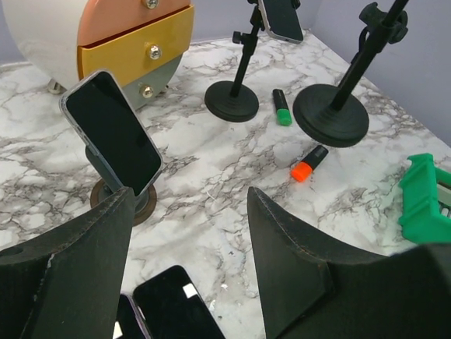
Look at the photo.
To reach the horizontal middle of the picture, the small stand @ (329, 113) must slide left.
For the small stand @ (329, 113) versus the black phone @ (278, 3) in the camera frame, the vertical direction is down.
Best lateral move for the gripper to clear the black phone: left.
